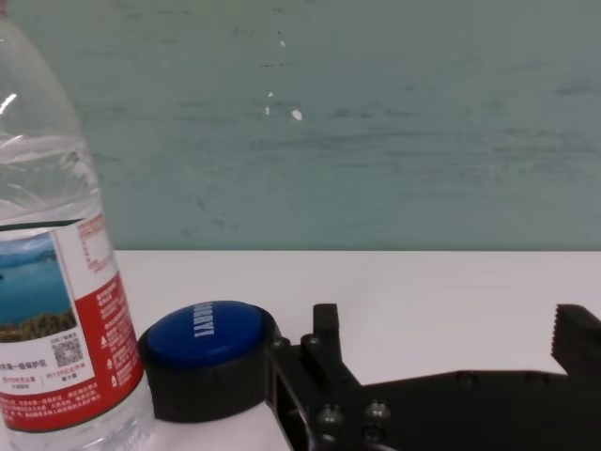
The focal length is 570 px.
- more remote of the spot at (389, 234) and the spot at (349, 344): the spot at (389, 234)
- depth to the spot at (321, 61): 47 centimetres
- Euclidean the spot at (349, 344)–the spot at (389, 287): 8 centimetres
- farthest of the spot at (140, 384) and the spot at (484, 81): the spot at (484, 81)
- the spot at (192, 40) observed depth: 49 centimetres
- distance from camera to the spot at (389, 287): 43 centimetres
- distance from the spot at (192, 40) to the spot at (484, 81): 24 centimetres
